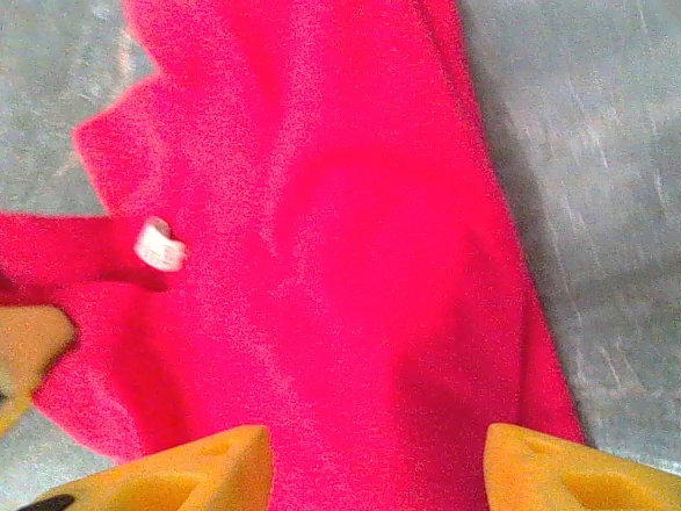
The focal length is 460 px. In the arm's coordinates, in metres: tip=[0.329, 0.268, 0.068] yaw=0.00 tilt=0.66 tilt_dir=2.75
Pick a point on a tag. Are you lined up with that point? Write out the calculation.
Tag: at (156, 249)
Spot straight below the gripper: (454, 383)
Gap right in the image ≈ -0.129 m
Gap up in the image ≈ 0.026 m
Image right, in the arm's axes = (cos(yaw), sin(yaw)) = (cos(0.00), sin(0.00)) = (1.000, 0.000)
Image up, in the arm's axes = (-sin(yaw), cos(yaw)) = (0.000, 1.000)
Move = gap right * image right + gap up * image up = -0.129 * (1.000, 0.000) + 0.026 * (0.000, 1.000) = (-0.129, 0.026) m
New position = tip + move = (0.329, 0.268) + (-0.129, 0.026) = (0.200, 0.294) m
Distance to move = sqrt((-0.129)^2 + 0.026^2) = 0.132 m
Lined up (within 0.02 m)? 0.132 >= 0.02, so no
